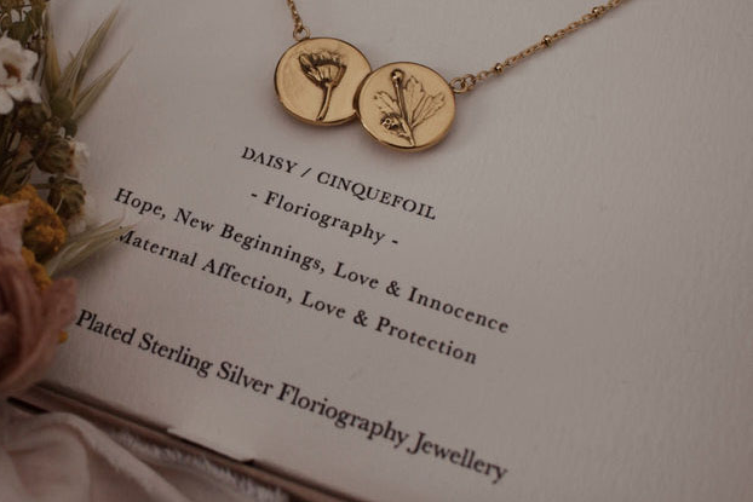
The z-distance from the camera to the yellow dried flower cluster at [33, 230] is 7.4 inches.
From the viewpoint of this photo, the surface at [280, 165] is 8.2 inches away.
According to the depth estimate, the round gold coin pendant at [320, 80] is 8.2 inches from the camera.
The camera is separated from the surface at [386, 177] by 8.1 inches.
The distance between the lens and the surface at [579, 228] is 7.9 inches.
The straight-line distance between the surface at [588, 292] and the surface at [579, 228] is 0.4 inches.
